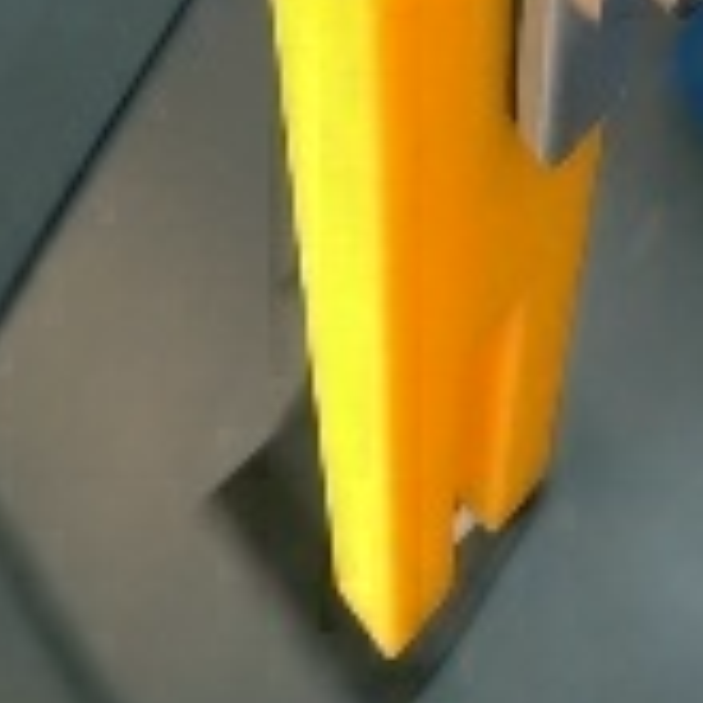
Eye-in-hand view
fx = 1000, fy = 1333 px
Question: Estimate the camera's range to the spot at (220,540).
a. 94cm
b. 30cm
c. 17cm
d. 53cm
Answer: d. 53cm

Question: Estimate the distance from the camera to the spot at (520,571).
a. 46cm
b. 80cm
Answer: a. 46cm

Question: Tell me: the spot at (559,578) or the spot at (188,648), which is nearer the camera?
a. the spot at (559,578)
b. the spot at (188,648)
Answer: a. the spot at (559,578)

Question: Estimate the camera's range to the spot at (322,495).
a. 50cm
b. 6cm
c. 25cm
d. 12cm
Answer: a. 50cm

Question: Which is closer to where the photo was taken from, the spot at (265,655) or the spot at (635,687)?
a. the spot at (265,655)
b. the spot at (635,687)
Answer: b. the spot at (635,687)

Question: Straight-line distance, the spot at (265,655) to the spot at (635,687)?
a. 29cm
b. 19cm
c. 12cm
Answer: b. 19cm

